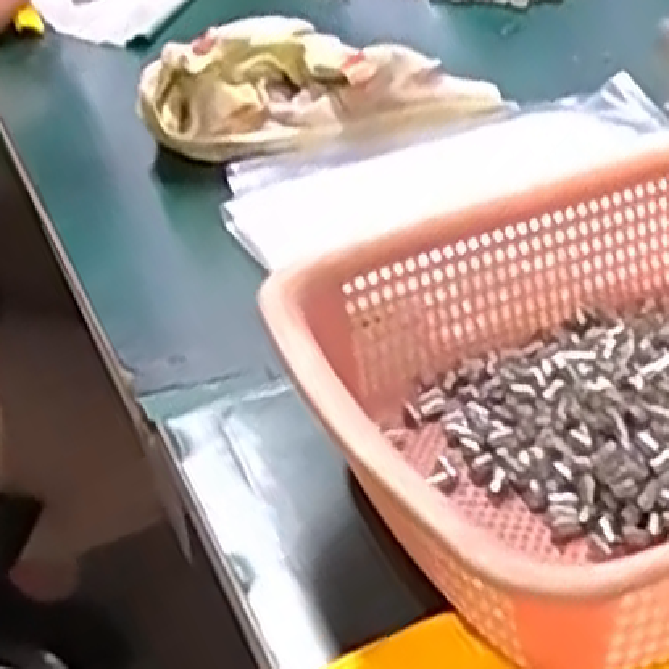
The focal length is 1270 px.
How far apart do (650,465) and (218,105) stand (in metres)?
0.395

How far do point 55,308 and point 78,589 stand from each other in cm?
41.7

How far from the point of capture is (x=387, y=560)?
19.60 inches

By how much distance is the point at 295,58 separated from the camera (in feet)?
2.528

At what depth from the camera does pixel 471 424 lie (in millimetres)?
498

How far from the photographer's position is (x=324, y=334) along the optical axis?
0.503 m

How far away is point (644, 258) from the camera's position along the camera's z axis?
0.572 metres

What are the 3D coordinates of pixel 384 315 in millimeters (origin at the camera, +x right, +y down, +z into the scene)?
(21, -8, 525)

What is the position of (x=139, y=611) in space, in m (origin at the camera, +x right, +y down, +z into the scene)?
(-0.205, 0.291, 1.359)

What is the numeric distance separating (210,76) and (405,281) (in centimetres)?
28.7

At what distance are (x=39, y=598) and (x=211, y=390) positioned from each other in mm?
874

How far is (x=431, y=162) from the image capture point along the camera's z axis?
0.741 m

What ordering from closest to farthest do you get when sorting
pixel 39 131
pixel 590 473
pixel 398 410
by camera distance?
pixel 590 473, pixel 398 410, pixel 39 131

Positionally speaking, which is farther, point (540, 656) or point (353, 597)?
point (353, 597)

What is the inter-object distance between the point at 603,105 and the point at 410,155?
133 millimetres

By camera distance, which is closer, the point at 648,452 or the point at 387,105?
the point at 648,452

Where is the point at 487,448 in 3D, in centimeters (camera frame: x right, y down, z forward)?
(5.8, 4.3, 48.3)

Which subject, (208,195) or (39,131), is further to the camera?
(39,131)

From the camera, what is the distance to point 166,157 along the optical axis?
0.795m

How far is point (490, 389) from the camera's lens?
52.1 cm

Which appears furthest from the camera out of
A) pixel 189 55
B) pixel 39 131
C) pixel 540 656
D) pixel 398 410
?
pixel 39 131

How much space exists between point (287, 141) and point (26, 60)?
1.122ft

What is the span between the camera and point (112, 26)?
1081mm
